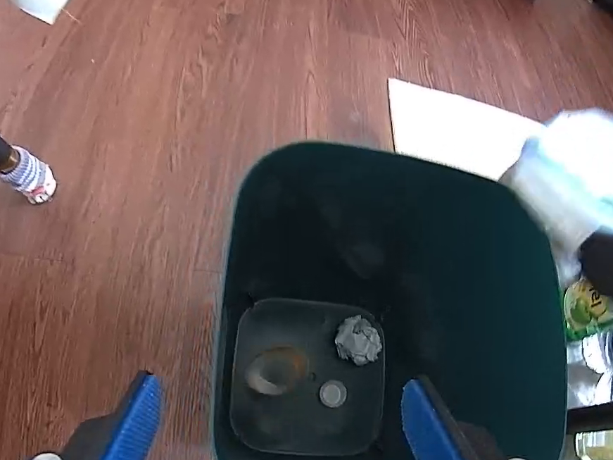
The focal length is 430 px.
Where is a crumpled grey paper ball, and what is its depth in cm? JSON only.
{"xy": [358, 341], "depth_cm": 47.4}
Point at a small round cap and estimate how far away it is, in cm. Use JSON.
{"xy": [331, 392], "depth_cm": 47.3}
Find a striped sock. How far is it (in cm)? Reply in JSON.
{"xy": [28, 176], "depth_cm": 46.4}
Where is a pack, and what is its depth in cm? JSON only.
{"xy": [599, 176], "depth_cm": 10.2}
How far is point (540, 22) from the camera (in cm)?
86.8
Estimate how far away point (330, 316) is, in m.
0.508
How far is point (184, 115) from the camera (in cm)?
58.7
